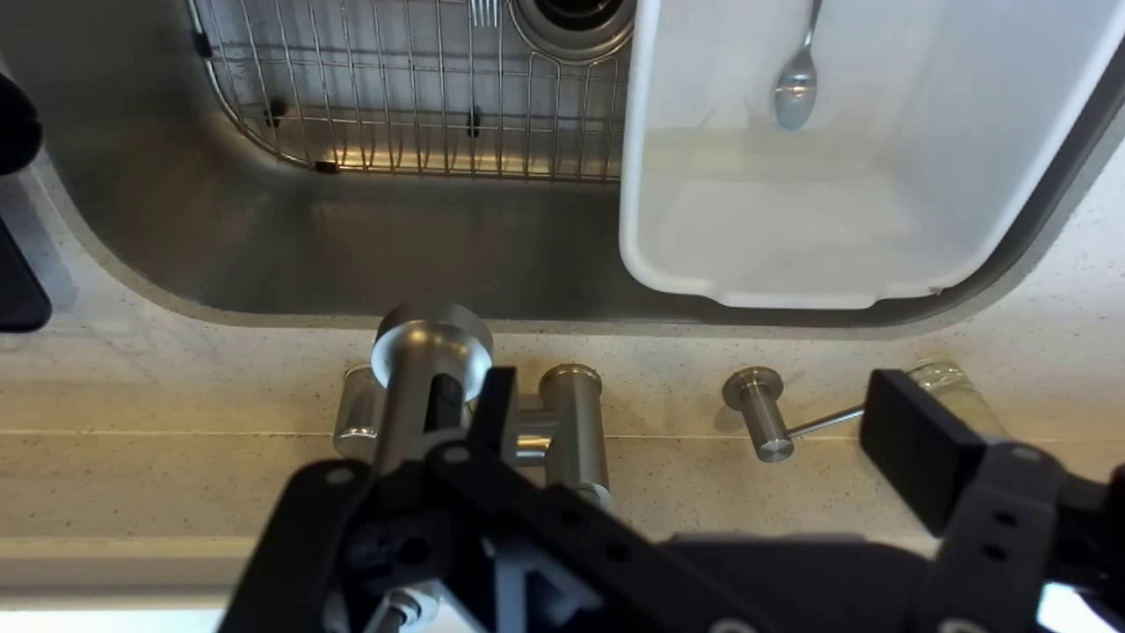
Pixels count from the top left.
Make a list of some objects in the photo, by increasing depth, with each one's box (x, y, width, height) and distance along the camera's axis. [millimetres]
- black plastic object: [0, 74, 52, 258]; 402 mm
- metal cylinder: [539, 364, 71, 143]; 481 mm
- metal cylinder: [332, 365, 51, 97]; 491 mm
- metal cylinder: [722, 367, 72, 95]; 554 mm
- white plastic tub: [621, 0, 504, 309]; 577 mm
- metal spoon: [774, 0, 48, 130]; 596 mm
- metal sink rack: [189, 0, 439, 183]; 611 mm
- stainless steel sink: [0, 0, 1125, 326]; 655 mm

